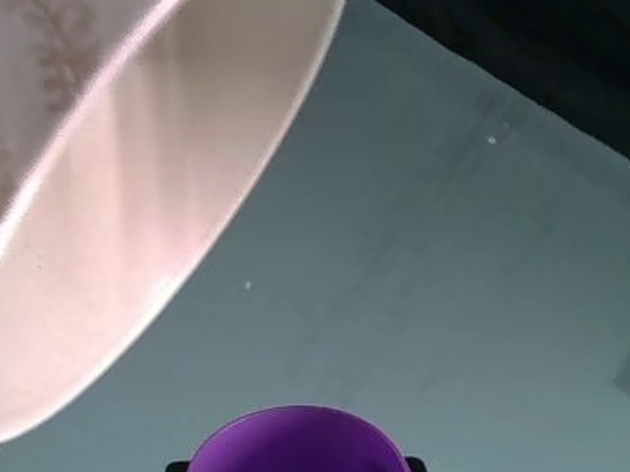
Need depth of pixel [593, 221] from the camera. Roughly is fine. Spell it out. Eight hundred eight millimetres.
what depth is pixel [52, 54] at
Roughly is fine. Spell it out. Eighty-two millimetres.
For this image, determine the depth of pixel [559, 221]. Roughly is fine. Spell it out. Eight hundred three millimetres.
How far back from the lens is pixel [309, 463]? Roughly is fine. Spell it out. One hundred sixty-three millimetres.
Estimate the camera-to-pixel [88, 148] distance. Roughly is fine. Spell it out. One hundred ninety-three millimetres.
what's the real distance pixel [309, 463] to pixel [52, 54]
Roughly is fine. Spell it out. One hundred twenty millimetres.
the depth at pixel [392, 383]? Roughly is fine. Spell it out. Seven hundred thirty-five millimetres.
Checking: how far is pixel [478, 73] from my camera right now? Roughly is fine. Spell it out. Eight hundred thirty-seven millimetres.
